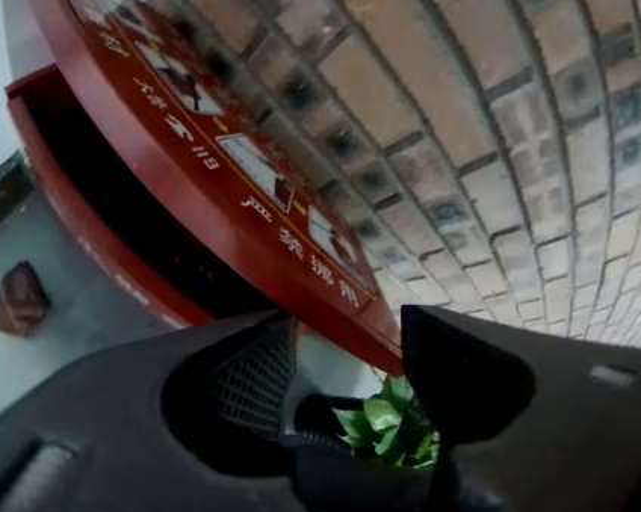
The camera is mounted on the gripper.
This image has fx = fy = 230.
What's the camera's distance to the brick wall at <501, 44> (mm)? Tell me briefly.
Estimated at 95mm.

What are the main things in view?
Fire equipment box, bricks, green leaves, dark gripper

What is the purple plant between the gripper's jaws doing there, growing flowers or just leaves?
The plant is green, not purple; only leaves show.

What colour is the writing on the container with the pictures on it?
The writing is white.

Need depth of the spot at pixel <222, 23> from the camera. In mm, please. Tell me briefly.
I'd estimate 155mm.

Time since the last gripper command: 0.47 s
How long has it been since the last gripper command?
It has been 0.47 s since the last gripper command.

